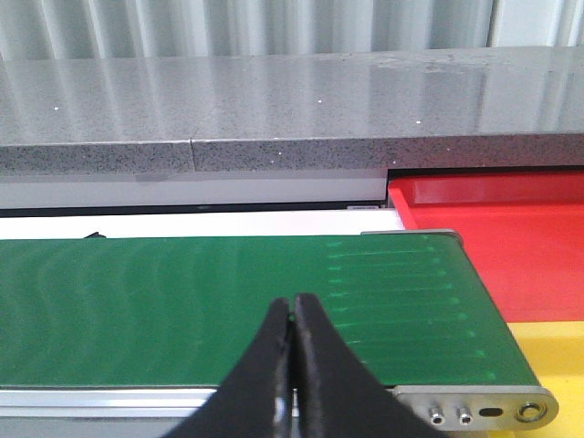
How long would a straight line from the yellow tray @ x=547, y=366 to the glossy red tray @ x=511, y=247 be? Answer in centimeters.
17.0 cm.
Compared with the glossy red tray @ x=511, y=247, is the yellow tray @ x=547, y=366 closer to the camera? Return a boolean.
True
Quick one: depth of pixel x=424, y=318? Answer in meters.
0.271 m.
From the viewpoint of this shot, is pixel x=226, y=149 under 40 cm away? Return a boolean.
False
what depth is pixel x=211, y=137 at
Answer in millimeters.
512 mm.
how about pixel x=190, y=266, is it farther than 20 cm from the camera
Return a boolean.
True
